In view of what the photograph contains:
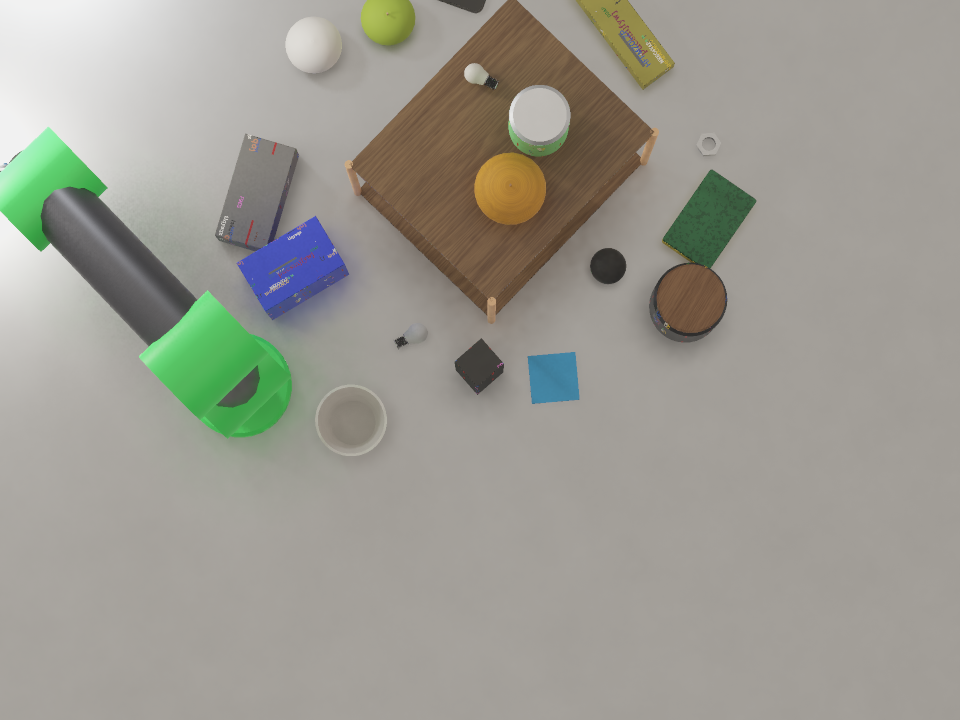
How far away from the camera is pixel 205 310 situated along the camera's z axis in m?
4.319

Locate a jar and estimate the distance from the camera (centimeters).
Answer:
[688, 302], 471.2 centimeters

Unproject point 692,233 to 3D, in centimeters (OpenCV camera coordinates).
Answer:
(25.0, -14.9, 483.1)

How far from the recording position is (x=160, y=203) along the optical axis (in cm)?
486.9

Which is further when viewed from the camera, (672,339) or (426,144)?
(672,339)

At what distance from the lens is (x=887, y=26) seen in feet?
16.006

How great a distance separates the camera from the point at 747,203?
4.833 meters

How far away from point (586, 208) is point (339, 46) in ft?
1.141

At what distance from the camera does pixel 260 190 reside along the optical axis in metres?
4.790

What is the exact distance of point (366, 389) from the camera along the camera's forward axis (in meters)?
4.775

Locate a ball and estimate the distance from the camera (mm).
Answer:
(608, 266), 4821 mm

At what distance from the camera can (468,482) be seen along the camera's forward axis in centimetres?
485.1

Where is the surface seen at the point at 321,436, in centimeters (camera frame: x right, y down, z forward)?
(-18.4, 8.9, 477.2)

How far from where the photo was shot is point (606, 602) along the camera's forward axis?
484.3cm

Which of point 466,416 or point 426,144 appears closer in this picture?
point 426,144

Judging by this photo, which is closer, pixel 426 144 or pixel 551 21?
pixel 426 144

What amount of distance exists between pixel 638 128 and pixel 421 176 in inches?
9.67

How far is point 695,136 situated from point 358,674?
0.750m

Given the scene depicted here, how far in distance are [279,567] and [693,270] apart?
0.608 meters
